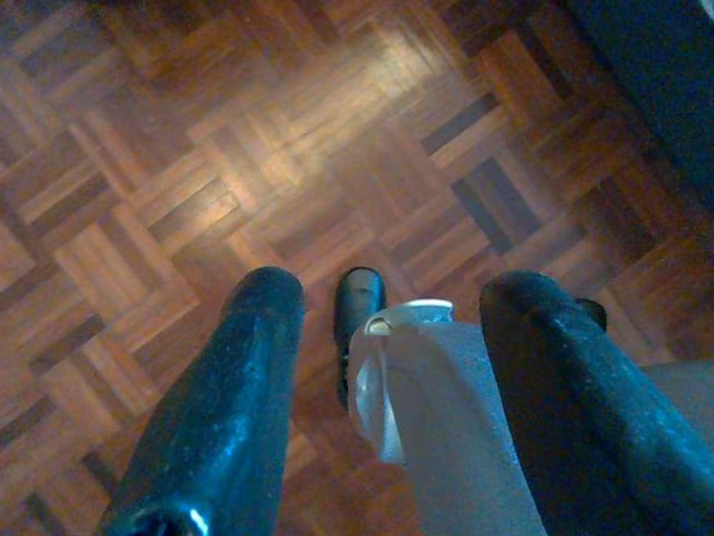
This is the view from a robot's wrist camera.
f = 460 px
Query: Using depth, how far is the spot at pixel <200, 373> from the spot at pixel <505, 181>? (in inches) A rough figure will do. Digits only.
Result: 26
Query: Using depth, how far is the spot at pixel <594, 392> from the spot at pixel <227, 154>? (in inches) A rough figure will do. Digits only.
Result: 26
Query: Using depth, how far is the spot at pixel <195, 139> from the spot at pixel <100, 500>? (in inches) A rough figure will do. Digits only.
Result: 22
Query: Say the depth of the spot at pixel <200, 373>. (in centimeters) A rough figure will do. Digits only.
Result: 6
